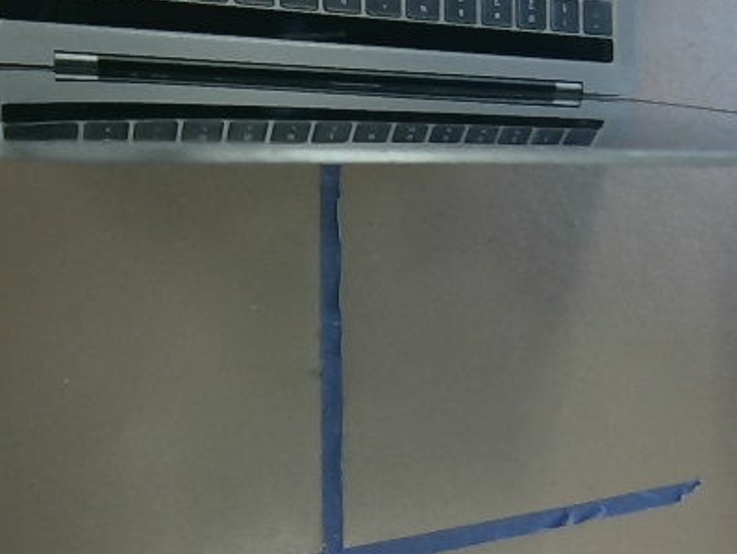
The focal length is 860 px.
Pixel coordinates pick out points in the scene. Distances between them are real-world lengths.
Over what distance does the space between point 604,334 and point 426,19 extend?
0.594ft

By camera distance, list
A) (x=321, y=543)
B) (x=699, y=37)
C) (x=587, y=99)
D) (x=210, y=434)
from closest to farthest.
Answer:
1. (x=210, y=434)
2. (x=321, y=543)
3. (x=587, y=99)
4. (x=699, y=37)

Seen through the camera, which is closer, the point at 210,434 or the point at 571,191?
the point at 210,434

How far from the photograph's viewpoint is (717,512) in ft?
1.571

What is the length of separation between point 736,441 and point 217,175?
0.324m

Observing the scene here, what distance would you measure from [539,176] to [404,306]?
0.307 feet

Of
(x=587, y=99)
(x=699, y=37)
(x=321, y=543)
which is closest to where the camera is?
(x=321, y=543)

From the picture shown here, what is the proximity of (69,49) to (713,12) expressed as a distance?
331 mm

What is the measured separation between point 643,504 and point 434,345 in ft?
0.507

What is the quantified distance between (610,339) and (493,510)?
0.103m

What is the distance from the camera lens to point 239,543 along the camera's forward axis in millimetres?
360

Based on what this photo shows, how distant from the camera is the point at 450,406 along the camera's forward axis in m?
0.400

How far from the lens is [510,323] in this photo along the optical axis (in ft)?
1.348

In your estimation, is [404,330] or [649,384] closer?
[404,330]

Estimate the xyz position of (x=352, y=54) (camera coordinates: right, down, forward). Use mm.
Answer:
(-7, -93, 355)

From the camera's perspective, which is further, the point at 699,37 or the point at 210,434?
the point at 699,37

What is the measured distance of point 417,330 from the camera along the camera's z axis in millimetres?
389

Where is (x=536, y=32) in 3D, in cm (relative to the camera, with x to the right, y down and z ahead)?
(7.8, -11.3, 39.5)

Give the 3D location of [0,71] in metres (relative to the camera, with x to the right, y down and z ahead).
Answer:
(-0.130, -0.073, 0.299)

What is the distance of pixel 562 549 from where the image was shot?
0.434m

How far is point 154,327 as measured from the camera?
0.337 m

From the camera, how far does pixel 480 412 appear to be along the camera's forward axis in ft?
1.336

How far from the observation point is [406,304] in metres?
0.386
